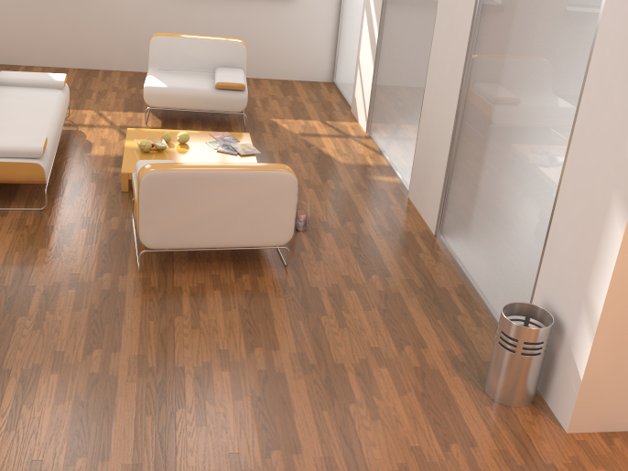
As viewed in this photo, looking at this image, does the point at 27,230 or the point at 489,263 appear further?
the point at 27,230

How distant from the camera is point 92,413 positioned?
359cm

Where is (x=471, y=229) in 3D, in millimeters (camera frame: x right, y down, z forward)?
(984, -40, 5042)

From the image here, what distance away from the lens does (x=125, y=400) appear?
146 inches

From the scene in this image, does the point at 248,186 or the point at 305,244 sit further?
the point at 305,244

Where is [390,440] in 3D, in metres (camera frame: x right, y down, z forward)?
(0.34, 0.92, 3.61)

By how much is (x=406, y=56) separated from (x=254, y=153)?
1438 millimetres

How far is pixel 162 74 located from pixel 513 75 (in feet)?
13.0

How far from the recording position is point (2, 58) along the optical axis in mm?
8603

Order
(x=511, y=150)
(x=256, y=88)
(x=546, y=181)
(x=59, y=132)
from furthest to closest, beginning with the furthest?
(x=256, y=88)
(x=59, y=132)
(x=511, y=150)
(x=546, y=181)

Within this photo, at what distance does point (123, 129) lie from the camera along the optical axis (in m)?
7.10

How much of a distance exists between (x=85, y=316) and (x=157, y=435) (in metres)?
1.06

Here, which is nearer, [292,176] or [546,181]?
[546,181]

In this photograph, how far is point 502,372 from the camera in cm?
387

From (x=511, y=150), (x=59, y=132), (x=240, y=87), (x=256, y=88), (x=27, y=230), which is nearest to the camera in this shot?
(x=511, y=150)

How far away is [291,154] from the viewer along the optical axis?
22.8ft

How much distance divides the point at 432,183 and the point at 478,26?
1190mm

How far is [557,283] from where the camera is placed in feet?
12.7

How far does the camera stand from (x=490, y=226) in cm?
476

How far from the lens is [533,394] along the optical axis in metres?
3.93

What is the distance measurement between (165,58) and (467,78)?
11.4 ft

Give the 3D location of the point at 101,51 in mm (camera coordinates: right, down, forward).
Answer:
(-2272, -1964, 8732)

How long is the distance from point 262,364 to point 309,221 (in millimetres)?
1811
